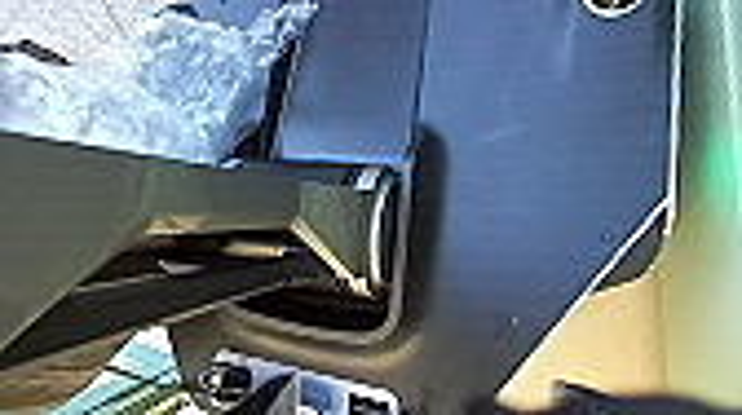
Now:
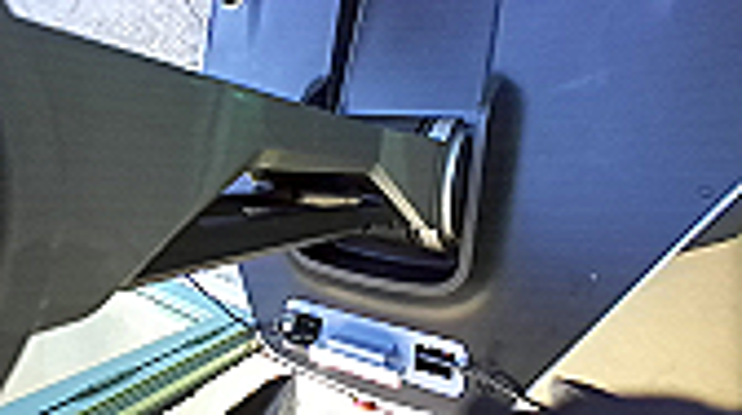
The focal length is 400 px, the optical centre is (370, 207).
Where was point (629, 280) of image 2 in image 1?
[548, 321]
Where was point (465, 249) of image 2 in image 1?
[395, 297]
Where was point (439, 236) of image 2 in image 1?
[368, 284]
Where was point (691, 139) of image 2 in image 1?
[594, 189]
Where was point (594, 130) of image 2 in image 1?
[510, 179]
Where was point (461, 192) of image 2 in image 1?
[390, 238]
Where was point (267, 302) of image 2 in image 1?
[194, 355]
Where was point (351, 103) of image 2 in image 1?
[285, 148]
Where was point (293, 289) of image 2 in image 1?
[223, 338]
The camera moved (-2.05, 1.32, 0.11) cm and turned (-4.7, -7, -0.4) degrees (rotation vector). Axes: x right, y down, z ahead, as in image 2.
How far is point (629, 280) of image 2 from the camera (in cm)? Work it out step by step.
Same point in image 1: (548, 321)
Lens distortion: small
With the camera's turn undone = (548, 321) rotated by (4.7, 7, 0.4) degrees = (605, 294)
Shift in x = 605 - 629 = -24 px
Pixels from centre = 605 - 370 = 235 px
Depth = (focal length × move right - pixels from centre × move ahead) / shift = (400 × (-2.05) - 235 × 0.11) / (-24) = (-820 - 25.85) / (-24) = -845.85 / (-24) = 35.2 cm
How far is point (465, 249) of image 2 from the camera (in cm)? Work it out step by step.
Same point in image 1: (395, 297)
Lens distortion: small
With the camera's turn undone = (395, 297) rotated by (4.7, 7, 0.4) degrees = (443, 264)
Shift in x = 443 - 465 = -22 px
Pixels from centre = 443 - 370 = 73 px
Depth = (focal length × move right - pixels from centre × move ahead) / shift = (400 × (-2.05) - 73 × 0.11) / (-22) = (-820 - 8.03) / (-22) = -828.03 / (-22) = 37.6 cm
